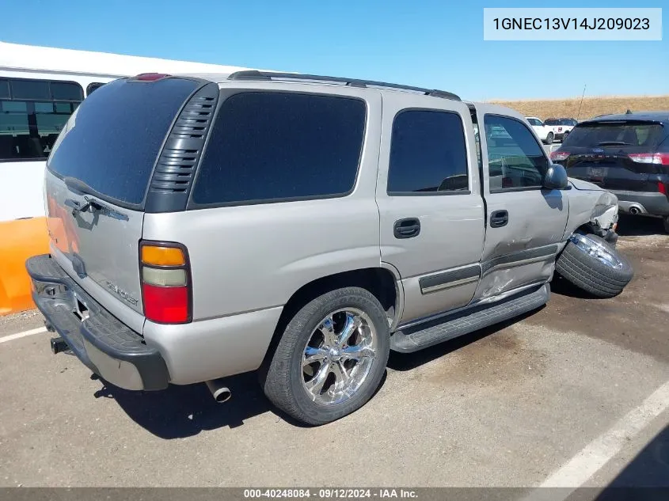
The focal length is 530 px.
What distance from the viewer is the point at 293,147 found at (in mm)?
2793

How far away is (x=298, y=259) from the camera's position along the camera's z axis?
2.73 meters

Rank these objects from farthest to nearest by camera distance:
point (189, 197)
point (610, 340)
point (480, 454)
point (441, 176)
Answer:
point (610, 340) → point (441, 176) → point (480, 454) → point (189, 197)

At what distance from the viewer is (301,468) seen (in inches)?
108

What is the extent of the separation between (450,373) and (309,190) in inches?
71.5

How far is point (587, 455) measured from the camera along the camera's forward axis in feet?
9.50

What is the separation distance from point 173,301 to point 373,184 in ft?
4.36

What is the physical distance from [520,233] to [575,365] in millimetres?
1066

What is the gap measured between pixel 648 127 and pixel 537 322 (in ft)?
15.4

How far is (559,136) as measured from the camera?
32.4m

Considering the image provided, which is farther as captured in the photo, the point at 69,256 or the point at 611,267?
the point at 611,267

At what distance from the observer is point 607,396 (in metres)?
3.51

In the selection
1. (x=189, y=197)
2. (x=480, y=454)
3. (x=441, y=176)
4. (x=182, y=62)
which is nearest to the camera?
(x=189, y=197)

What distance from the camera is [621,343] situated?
14.3 ft

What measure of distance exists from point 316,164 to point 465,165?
4.22 feet

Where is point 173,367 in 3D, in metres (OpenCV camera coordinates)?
(-0.75, 0.55, 2.46)

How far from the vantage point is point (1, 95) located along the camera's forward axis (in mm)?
6848

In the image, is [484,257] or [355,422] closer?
[355,422]

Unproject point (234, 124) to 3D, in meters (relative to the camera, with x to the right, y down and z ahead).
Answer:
(-0.49, -0.62, 2.58)

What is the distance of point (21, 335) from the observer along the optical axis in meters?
4.32

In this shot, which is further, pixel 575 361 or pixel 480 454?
pixel 575 361

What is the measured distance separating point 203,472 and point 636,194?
7180 millimetres

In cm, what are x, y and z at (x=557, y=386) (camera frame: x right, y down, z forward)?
(154, 94, 362)
